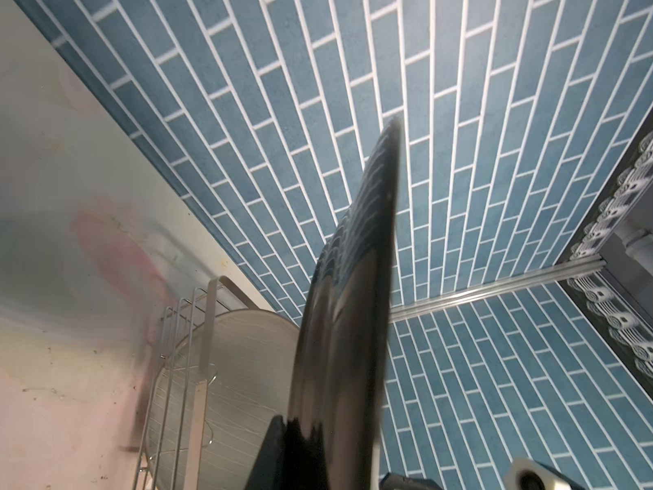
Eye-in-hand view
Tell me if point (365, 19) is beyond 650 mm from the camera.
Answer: no
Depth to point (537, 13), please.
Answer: Close to 427 mm.
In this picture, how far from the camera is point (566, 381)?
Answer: 741 mm or so.
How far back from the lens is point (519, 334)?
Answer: Point (519, 334) sits about 834 mm away.
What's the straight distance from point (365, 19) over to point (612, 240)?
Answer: They're about 897 mm apart.
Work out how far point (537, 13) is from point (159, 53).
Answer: ~516 mm
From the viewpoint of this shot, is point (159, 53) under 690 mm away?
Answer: yes
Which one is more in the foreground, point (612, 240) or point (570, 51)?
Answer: The nearer one is point (570, 51).
